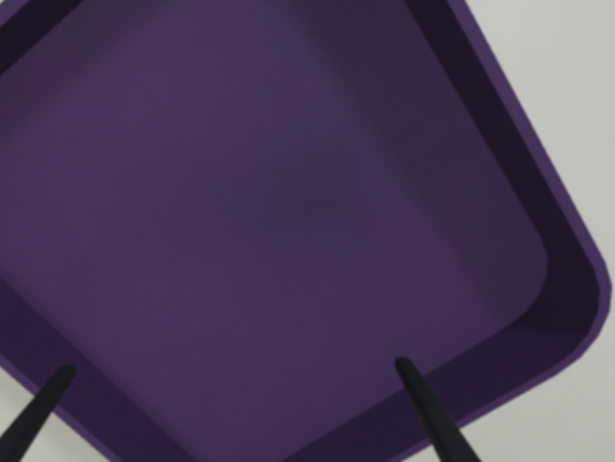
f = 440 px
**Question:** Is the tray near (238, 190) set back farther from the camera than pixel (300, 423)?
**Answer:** nope

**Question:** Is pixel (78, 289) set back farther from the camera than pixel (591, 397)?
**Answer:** nope

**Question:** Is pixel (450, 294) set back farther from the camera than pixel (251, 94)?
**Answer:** yep

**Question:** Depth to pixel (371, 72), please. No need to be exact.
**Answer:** 19 cm

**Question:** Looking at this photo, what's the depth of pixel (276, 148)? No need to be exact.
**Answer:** 19 cm

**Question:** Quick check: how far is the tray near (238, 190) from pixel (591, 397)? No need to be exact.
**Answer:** 24 cm

